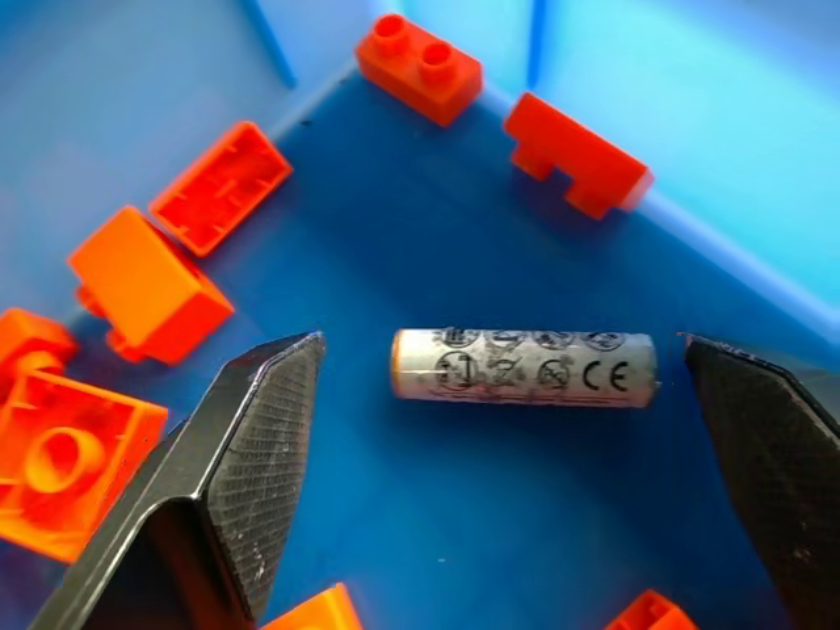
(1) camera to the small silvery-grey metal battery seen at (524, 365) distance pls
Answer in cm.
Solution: It's about 10 centimetres away.
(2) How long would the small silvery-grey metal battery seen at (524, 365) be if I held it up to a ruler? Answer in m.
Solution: About 0.05 metres, I think.
